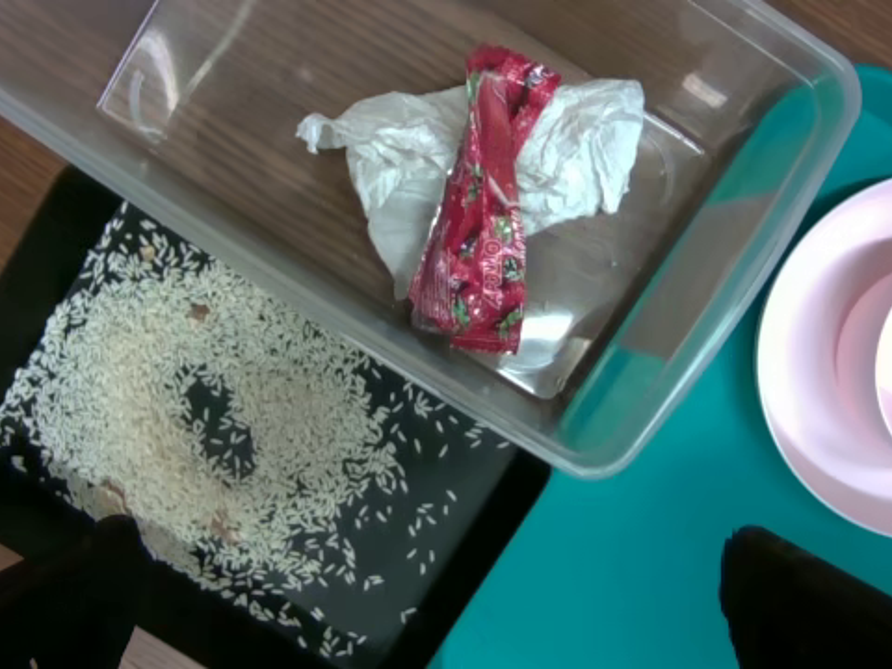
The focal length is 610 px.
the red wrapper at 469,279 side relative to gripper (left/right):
right
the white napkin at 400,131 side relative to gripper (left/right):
left
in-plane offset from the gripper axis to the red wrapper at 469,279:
right: 1.4 centimeters, down: 2.3 centimeters
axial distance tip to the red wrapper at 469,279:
18.1 centimeters
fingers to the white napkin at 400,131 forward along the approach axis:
20.2 centimeters
